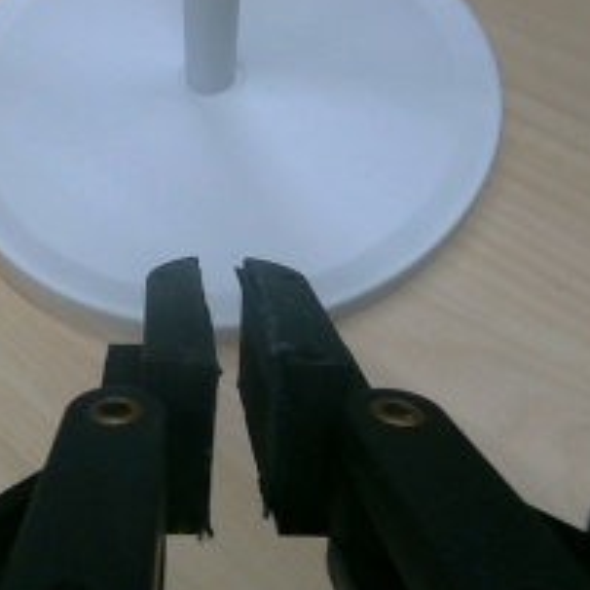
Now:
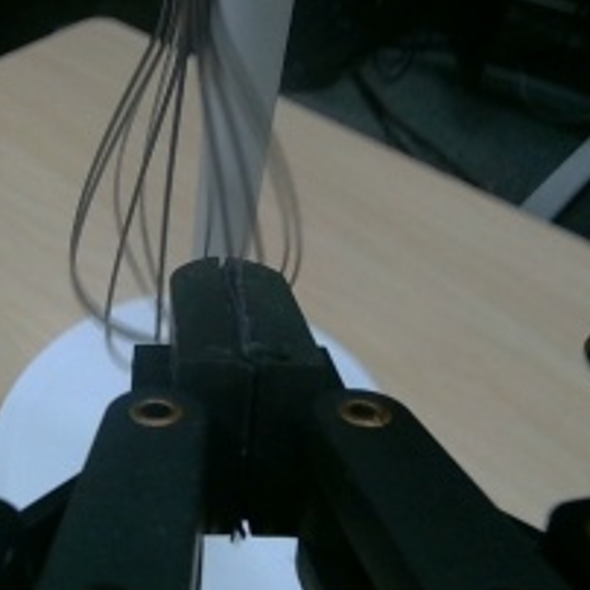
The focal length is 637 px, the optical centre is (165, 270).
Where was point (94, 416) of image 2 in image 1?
[77, 48]
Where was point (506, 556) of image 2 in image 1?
on the gripper
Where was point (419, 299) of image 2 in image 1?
out of view
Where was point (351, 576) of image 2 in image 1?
on the gripper
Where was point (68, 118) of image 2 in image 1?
out of view
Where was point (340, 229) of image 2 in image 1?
out of view
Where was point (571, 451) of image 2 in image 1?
out of view
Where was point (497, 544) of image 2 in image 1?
on the gripper
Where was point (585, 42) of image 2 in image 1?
out of view
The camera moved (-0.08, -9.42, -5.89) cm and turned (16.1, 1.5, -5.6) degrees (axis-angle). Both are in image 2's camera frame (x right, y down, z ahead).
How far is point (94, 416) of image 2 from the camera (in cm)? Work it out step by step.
In image 1: (77, 48)
Lens distortion: small
With the camera's turn undone = (77, 48) rotated by (-16.1, -1.5, 5.6) degrees = (78, 227)
Shift in y = 227 - 416 = -189 px
Pixels from centre = 227 - 270 = -43 px
Depth = (focal length × move down - pixels from centre × move ahead) / shift = (637 × (-9.42) - (-43) × (-5.89)) / (-189) = (-6000.54 - 253.27) / (-189) = -6253.81 / (-189) = 33.1 cm
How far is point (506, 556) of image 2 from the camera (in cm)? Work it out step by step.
In image 1: it moves with the camera, so can't triangulate
Depth ≈ 5.0 cm
